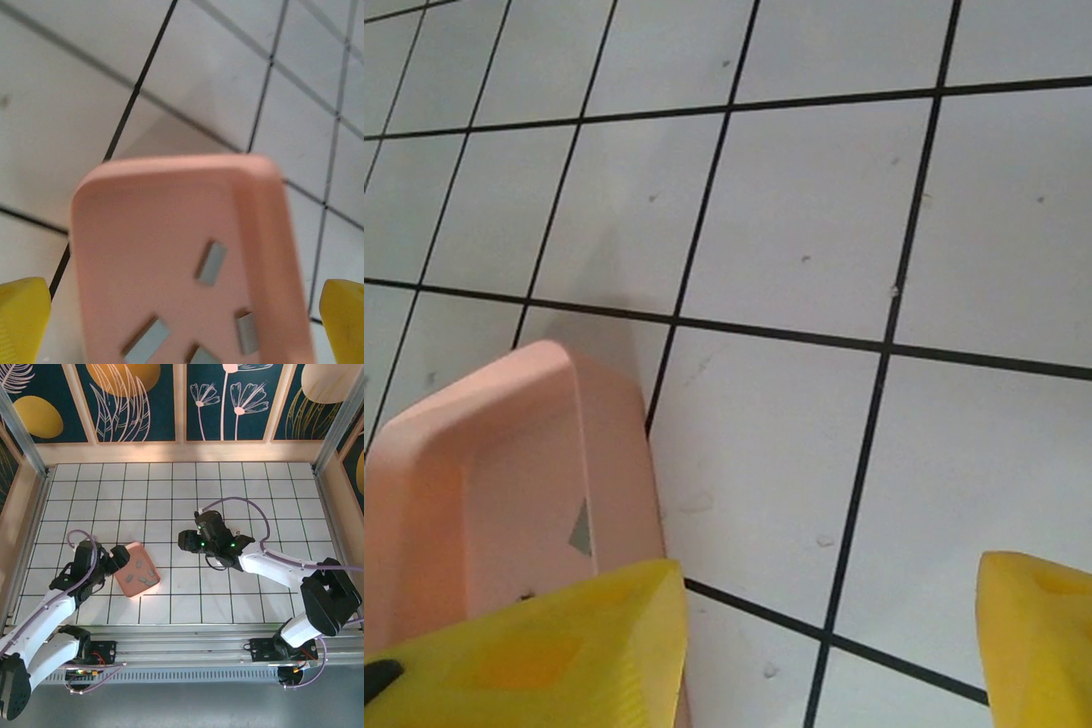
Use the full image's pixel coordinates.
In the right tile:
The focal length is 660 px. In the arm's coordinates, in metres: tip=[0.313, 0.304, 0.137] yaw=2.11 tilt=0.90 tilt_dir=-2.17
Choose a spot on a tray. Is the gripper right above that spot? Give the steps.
Tray: at (497, 442)
Going straight down, the gripper lands at: (1021, 576)
Gap right in the picture ≈ -0.238 m
Gap up in the picture ≈ 0.064 m
Picture right, in the arm's axes = (cos(yaw), sin(yaw)) = (cos(2.11), sin(2.11)) = (-0.513, 0.858)
Picture up, in the arm's axes = (-sin(yaw), cos(yaw)) = (-0.858, -0.513)
Move = gap right × picture right + gap up × picture up = -0.238 × (-0.513, 0.858) + 0.064 × (-0.858, -0.513) = (0.067, -0.237) m
New position = tip + move = (0.313, 0.304) + (0.067, -0.237) = (0.380, 0.067) m
Distance to move = √(0.067² + (-0.237)²) = 0.246 m
Lined up (within 0.02 m)? 0.246 ≥ 0.02, so no
